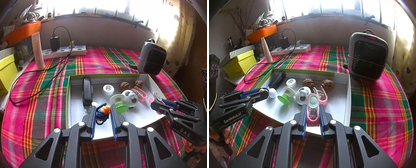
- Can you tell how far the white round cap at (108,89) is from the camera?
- 185 millimeters
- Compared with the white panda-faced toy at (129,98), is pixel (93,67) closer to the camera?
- No
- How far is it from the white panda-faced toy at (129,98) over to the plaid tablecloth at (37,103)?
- 227 millimeters
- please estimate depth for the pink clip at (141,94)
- 189 millimeters
